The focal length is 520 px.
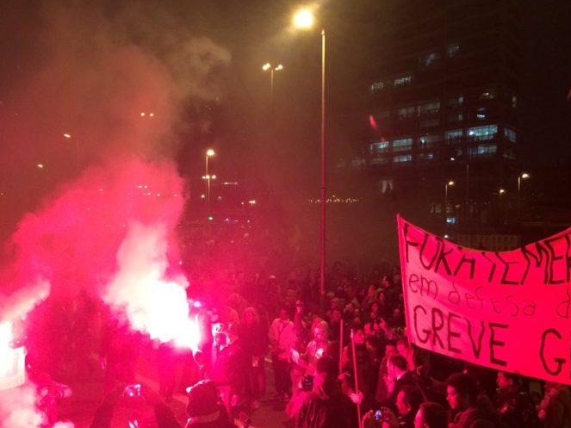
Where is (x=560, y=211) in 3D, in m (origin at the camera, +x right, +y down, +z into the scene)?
(3.49, -0.03, 6.67)

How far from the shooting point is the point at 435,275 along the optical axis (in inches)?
200

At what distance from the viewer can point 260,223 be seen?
3172cm

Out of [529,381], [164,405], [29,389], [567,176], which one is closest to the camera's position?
[164,405]

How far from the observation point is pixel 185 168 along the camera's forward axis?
18.2 meters

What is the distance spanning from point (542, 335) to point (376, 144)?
66.4 m

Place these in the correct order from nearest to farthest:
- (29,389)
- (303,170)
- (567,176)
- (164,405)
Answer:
(164,405), (29,389), (303,170), (567,176)

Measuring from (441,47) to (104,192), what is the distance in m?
59.4

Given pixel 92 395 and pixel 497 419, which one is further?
pixel 92 395

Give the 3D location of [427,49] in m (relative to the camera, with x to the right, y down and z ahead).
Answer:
(17.90, -20.69, 66.76)

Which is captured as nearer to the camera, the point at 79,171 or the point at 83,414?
the point at 83,414

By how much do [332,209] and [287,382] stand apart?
26.4 metres

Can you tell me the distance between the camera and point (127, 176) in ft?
48.6

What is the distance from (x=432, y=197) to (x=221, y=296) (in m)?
37.0

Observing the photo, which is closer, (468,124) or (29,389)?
(29,389)

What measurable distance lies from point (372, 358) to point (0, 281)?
13294mm

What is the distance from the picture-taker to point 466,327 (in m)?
4.78

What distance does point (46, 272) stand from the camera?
44.9ft

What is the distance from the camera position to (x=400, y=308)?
11621mm

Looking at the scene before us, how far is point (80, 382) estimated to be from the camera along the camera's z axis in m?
9.67

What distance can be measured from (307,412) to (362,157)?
218ft

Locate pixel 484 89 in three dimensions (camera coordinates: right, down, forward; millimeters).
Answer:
(23418, -14551, 62321)

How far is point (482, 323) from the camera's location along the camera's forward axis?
4.66 metres
